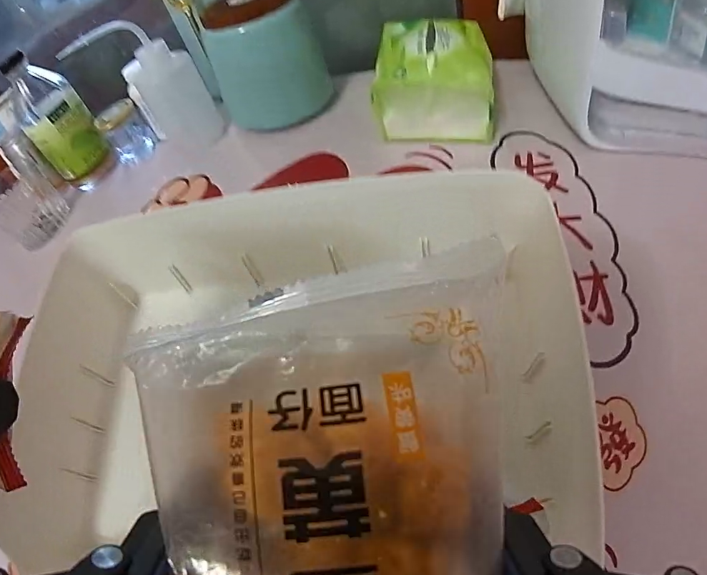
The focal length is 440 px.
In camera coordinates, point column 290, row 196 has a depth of 24.1 cm.
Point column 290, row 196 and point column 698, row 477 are 30.2 cm apart.
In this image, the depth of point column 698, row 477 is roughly 18.9 cm.
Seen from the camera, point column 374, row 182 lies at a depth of 23.0 cm.
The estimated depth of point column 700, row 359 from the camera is 22.8 cm.
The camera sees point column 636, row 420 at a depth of 21.8 cm.
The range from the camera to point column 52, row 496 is 21.2 cm.
